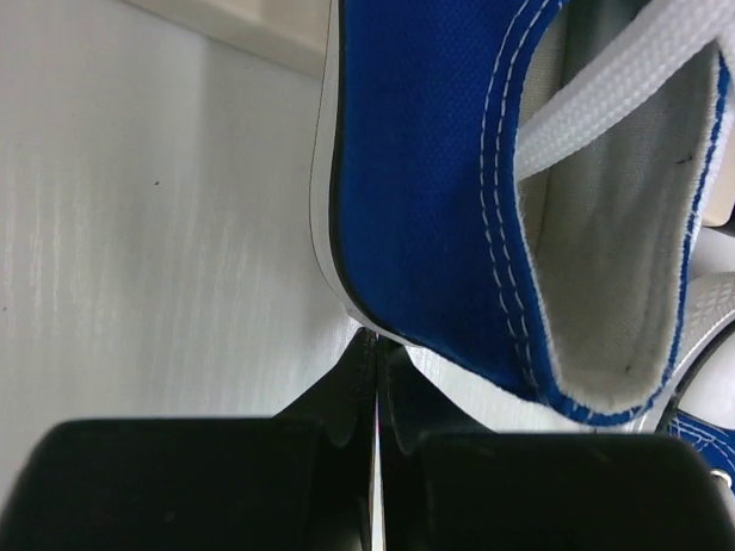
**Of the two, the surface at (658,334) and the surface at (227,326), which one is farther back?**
the surface at (227,326)

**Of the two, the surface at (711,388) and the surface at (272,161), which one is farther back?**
the surface at (711,388)

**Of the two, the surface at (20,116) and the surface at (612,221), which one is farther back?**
the surface at (20,116)

